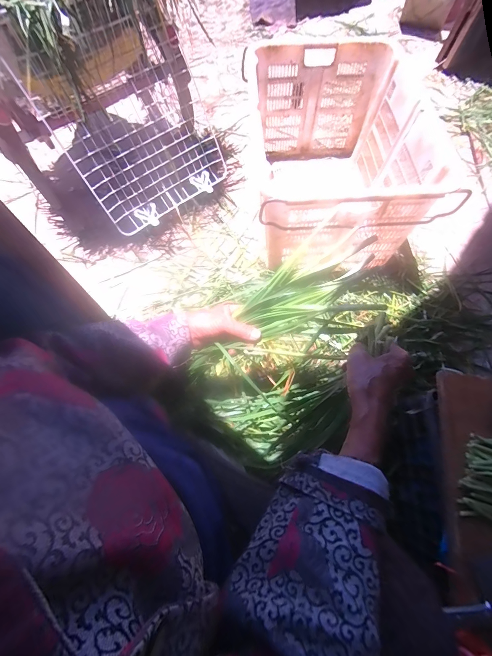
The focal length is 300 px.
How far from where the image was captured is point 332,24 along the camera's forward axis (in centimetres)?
185.2

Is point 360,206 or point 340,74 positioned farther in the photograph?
point 340,74

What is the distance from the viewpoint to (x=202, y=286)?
1014 millimetres

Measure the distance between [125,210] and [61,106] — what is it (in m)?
0.289

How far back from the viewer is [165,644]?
0.183m

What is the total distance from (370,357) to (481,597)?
425 millimetres

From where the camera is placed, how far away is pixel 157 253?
108.4 centimetres

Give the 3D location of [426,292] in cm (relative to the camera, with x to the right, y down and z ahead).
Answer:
(59.9, -11.9, 99.2)

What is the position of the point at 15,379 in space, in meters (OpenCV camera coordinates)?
(-0.167, 0.037, 0.217)

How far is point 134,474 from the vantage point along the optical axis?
0.227m

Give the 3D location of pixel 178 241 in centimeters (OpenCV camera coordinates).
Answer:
(-25.1, -32.4, 111.4)

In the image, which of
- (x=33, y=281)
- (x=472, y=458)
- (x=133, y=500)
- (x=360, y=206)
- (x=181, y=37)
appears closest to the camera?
(x=133, y=500)

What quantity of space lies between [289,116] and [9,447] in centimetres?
136.0

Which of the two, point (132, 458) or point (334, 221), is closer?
point (132, 458)

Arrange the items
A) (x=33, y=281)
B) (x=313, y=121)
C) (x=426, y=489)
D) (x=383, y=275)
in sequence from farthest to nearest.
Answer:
(x=313, y=121) > (x=383, y=275) > (x=426, y=489) > (x=33, y=281)

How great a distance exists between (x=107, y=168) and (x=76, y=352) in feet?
2.344

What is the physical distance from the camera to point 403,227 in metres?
0.835

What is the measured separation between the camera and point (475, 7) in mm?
1368

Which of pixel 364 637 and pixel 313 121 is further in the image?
pixel 313 121

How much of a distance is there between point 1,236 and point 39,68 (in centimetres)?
68.9

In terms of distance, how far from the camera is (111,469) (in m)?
0.218

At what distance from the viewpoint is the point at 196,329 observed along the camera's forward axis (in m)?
0.452

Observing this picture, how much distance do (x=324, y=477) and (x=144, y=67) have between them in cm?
116.9
